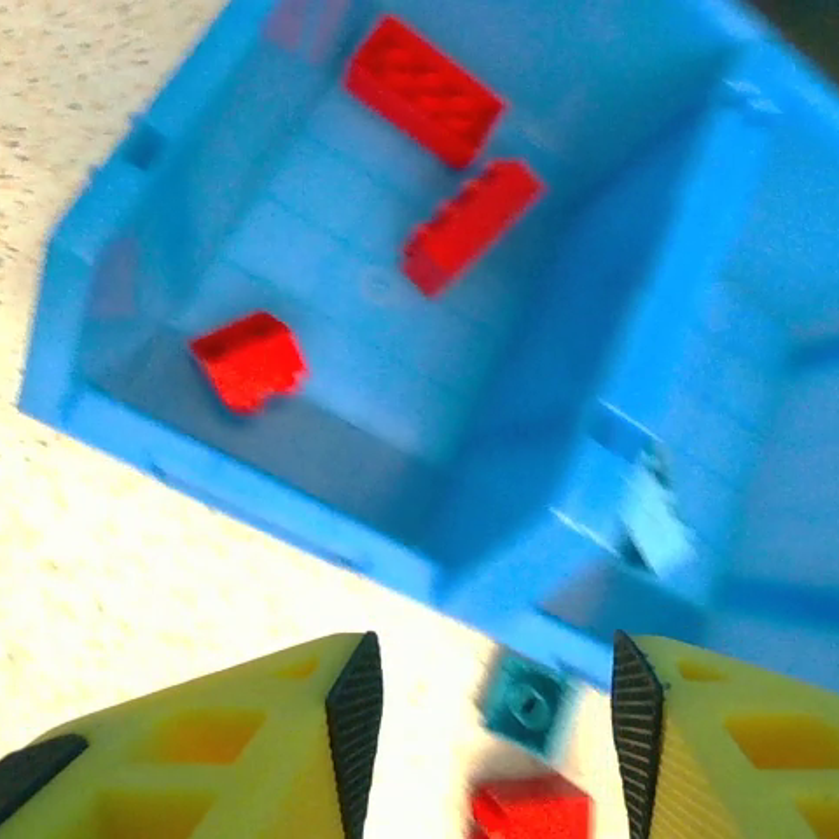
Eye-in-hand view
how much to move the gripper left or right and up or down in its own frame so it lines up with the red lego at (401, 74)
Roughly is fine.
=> In gripper coordinates, pointing the fingers straight at the red lego at (401, 74) calls for a shift of 0.04 meters left and 0.07 meters up.
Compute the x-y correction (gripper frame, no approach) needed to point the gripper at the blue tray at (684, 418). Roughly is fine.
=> To line the gripper up with the blue tray at (684, 418) in its own frame, it should move 0.09 meters right and 0.08 meters down.
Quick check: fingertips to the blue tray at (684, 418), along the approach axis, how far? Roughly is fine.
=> The blue tray at (684, 418): 0.24 meters.
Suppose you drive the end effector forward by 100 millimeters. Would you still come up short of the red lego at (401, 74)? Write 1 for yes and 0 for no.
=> 1
